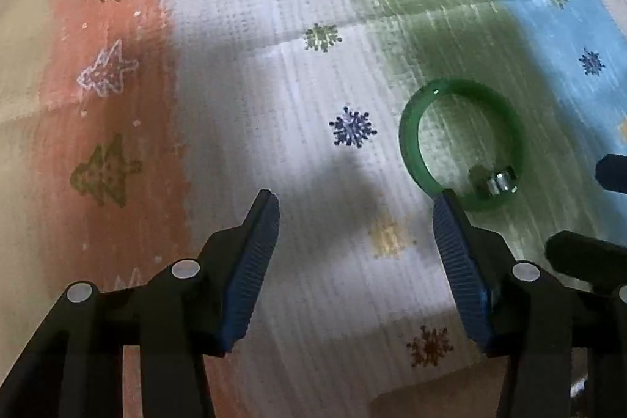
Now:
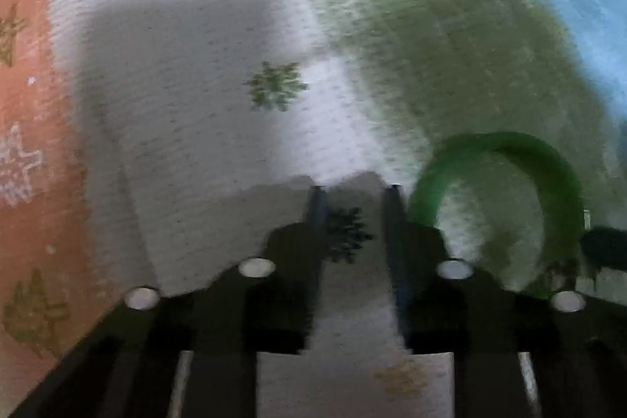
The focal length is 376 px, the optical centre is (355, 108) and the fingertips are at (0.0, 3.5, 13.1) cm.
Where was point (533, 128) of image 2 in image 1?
[490, 84]
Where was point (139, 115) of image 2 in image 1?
[224, 44]
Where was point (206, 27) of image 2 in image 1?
out of view
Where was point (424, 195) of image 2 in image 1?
[411, 112]
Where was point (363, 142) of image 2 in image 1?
[375, 75]
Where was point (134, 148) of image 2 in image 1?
[218, 64]
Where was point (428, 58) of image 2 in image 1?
[420, 33]
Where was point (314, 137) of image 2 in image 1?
[343, 69]
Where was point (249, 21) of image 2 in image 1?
out of view
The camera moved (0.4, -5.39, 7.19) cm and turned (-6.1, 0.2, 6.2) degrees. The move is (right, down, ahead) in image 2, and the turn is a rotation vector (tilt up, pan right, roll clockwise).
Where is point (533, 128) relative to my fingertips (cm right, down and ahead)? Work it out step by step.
Same point in image 1: (490, 84)
Lens distortion: large, but it mostly cancels out here
Corrected for the turn = (490, 84) rotated by (6.1, -0.2, -6.2) degrees = (485, 29)
Parallax in y = 29 - 128 = -99 px
Pixels from centre = 29 - 108 = -79 px
Depth = (focal length * move down - pixels from centre * move ahead) / parallax = (376 * (-5.39) - (-79) * 7.19) / (-99) = (-2026.64 - (-568.01)) / (-99) = -1458.63 / (-99) = 14.7 cm
Right of the camera ~ 7.6 cm
Down from the camera ~ 0.8 cm
Offset = (right, down, depth) - fingertips = (7.6, 0.8, 14.7) - (0.0, 3.5, 13.1) = (7.6, -2.7, 1.6) cm
If I closed now, would that point be between the fingertips? no
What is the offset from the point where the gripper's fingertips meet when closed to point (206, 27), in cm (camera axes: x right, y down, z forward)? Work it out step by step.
Same point in image 1: out of view, so can't triangulate
Estimated depth ~ 14.3 cm
Right of the camera ~ -6.1 cm
Down from the camera ~ -3.3 cm
Offset = (right, down, depth) - fingertips = (-6.1, -3.3, 14.3) - (0.0, 3.5, 13.1) = (-6.1, -6.8, 1.2) cm
If I closed now, would that point be between the fingertips? no
